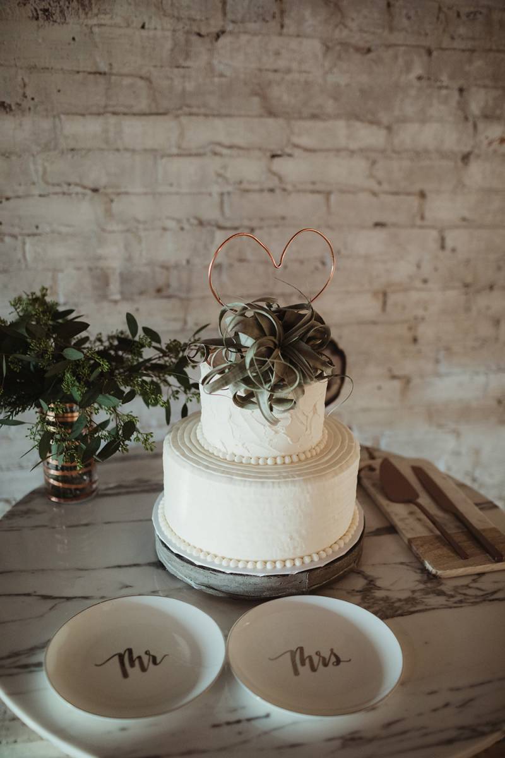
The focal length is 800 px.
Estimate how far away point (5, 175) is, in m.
1.371
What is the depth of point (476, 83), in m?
1.484
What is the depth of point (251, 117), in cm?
142.6
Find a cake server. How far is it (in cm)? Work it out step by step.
Pixel: (411, 496)
Edge pixels: (380, 465), (467, 557)
Size in pixels = √((467 - 380)² + (557 - 465)²) = 127 px
Physical size ≈ 18.9 cm
Depth = focal length · physical size / size in pixels = 800 · 18.9 / 127 = 119.1 cm
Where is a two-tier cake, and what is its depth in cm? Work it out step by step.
Pixel: (261, 446)
Edge pixels: (250, 569), (297, 232)
Size in pixels = √((297 - 250)² + (569 - 232)²) = 340 px
Physical size ≈ 39.8 cm
Depth = focal length · physical size / size in pixels = 800 · 39.8 / 340 = 93.6 cm
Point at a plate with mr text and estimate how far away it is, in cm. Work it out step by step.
Pixel: (135, 657)
Edge pixels: (45, 667), (224, 645)
Size in pixels = √((224 - 45)² + (667 - 645)²) = 180 px
Physical size ≈ 19.5 cm
Depth = focal length · physical size / size in pixels = 800 · 19.5 / 180 = 86.7 cm
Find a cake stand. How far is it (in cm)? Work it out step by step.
Pixel: (254, 580)
Edge pixels: (165, 568), (351, 569)
Size in pixels = √((351 - 165)² + (569 - 568)²) = 186 px
Physical size ≈ 22.2 cm
Depth = focal length · physical size / size in pixels = 800 · 22.2 / 186 = 95.5 cm
